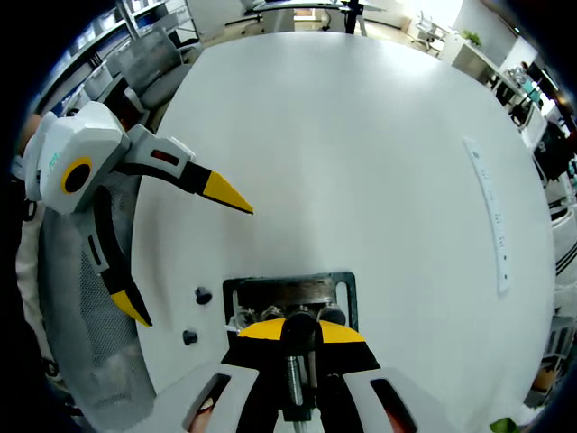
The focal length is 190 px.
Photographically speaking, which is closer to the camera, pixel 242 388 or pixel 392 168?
pixel 242 388

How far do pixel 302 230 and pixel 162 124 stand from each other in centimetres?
32.3

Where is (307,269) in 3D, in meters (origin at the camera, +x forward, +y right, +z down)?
(0.196, 0.011, 0.041)

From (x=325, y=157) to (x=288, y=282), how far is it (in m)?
0.157

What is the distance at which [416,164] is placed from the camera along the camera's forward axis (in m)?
0.224

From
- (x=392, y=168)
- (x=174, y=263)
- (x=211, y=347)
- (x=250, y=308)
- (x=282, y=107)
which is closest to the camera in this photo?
(x=250, y=308)

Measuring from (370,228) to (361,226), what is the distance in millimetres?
11

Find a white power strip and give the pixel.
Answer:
[492, 216]

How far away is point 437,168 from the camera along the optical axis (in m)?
0.224

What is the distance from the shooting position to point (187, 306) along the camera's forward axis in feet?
0.612

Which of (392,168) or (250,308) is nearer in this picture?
(250,308)

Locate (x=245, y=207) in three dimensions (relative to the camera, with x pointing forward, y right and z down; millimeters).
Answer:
(152, -42, -19)

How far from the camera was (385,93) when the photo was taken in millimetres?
259

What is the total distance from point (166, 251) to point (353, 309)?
0.760ft

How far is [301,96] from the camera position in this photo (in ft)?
0.826

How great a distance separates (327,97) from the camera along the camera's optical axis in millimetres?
251

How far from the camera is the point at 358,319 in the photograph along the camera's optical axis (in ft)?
0.601

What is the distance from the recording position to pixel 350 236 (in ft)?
0.666

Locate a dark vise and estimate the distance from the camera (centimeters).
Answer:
(288, 287), 15.1 centimeters
